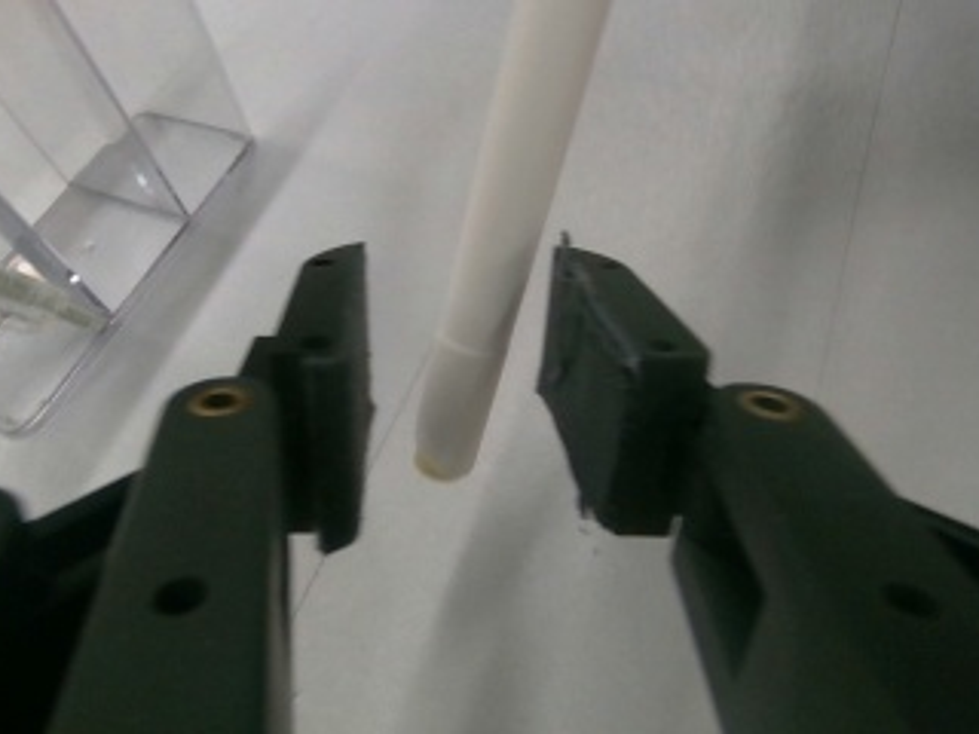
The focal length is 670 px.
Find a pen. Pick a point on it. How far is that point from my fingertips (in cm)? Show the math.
Where the fingertips would meet: pixel (442, 338), depth ≈ 10.8 cm
Pen: pixel (503, 230), depth ≈ 10.0 cm
Forward = object depth - fingertip depth = 10.0 - 10.8 = -0.8 cm
Right of the fingertips ≈ 0.9 cm
Down from the fingertips ≈ -1.6 cm
Distance = sqrt(forward^2 + right^2 + down^2) = sqrt((-0.8)^2 + 0.9^2 + (-1.6)^2) = 2.0 cm
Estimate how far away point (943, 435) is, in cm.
14.5
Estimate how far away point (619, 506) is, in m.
0.089
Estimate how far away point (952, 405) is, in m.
0.148
